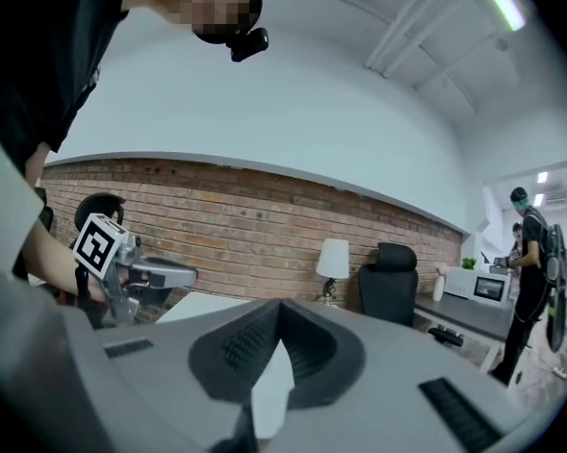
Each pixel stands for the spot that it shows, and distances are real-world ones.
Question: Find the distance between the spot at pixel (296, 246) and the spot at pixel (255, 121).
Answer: Approximately 68.9 cm

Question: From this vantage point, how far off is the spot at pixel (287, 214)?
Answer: Approximately 78.5 cm

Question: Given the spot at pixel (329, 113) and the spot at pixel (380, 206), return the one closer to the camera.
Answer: The spot at pixel (329, 113)

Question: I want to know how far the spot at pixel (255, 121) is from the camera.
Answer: Approximately 63.7 cm

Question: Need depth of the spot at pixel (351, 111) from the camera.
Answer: Approximately 75.4 cm

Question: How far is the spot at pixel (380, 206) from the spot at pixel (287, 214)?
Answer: Approximately 66.7 cm

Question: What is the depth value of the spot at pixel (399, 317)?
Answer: Approximately 67.8 cm

